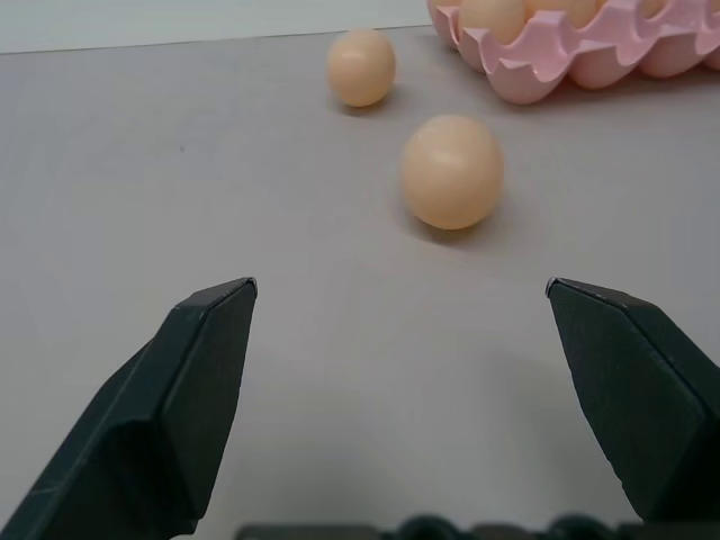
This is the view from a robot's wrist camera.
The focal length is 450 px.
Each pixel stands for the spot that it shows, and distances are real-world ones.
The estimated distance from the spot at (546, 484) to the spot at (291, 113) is 0.211 meters.
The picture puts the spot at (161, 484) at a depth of 0.063 meters.
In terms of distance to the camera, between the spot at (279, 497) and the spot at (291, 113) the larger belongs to the spot at (291, 113).
